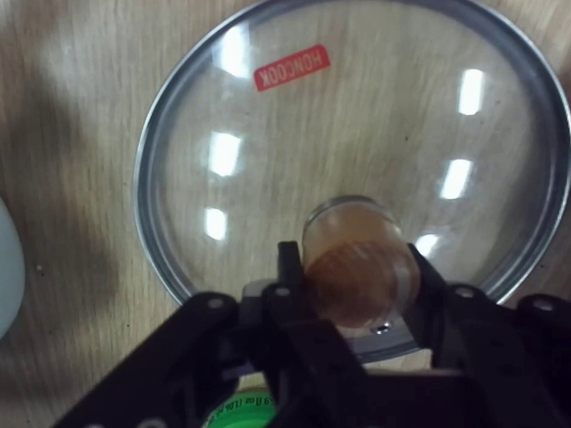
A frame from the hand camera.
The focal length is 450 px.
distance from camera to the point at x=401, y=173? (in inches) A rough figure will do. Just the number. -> 7
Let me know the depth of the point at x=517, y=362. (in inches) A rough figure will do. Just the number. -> 4
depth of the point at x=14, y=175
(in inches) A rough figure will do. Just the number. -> 8
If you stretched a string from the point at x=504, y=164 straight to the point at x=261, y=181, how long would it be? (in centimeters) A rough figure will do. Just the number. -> 10
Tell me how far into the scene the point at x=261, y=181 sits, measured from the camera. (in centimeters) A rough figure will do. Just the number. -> 19
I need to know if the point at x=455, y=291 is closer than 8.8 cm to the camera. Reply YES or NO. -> NO
